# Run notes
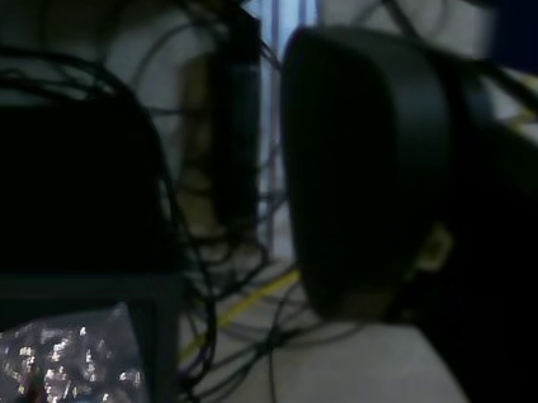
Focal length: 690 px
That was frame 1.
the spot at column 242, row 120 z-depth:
841 mm
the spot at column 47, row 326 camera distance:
381 mm
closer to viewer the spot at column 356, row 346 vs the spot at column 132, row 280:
the spot at column 132, row 280
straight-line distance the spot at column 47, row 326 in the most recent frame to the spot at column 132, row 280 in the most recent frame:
54 mm
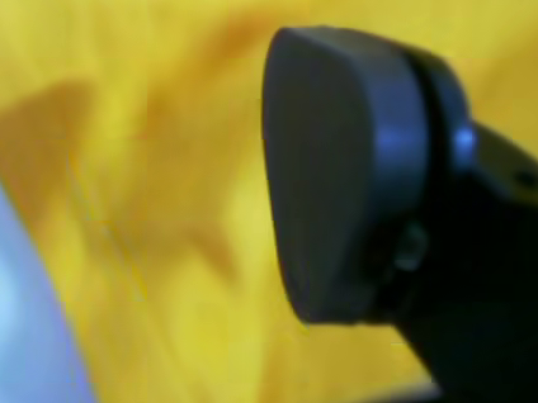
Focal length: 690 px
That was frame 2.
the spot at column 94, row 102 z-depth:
171 mm
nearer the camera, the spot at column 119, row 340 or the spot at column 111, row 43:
the spot at column 111, row 43
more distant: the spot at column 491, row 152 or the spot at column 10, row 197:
the spot at column 10, row 197
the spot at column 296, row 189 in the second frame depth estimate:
97 mm
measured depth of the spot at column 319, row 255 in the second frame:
91 mm
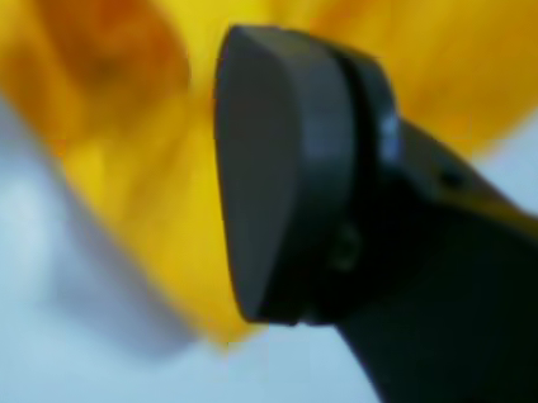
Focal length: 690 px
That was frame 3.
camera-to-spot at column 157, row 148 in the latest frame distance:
199 mm
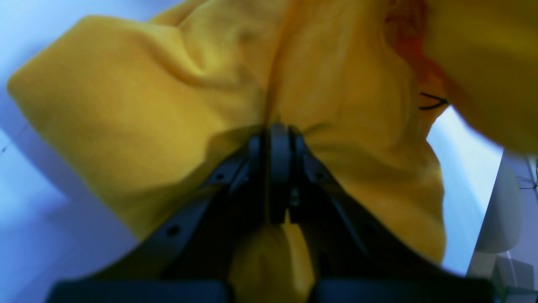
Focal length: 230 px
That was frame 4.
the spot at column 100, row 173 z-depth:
90 mm
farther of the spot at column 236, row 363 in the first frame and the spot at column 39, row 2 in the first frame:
the spot at column 236, row 363 in the first frame
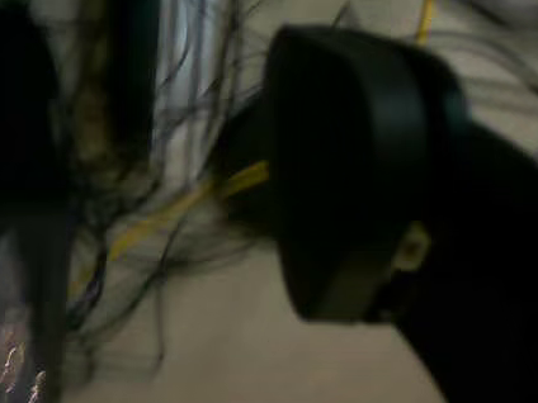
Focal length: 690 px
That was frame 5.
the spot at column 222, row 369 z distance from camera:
1118 mm
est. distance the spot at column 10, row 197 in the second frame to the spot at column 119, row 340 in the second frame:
57 mm
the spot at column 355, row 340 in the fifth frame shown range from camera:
1182 mm
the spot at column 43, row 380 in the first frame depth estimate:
386 mm
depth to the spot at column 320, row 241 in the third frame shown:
87 mm
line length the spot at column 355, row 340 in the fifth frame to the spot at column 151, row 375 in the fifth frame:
323 mm
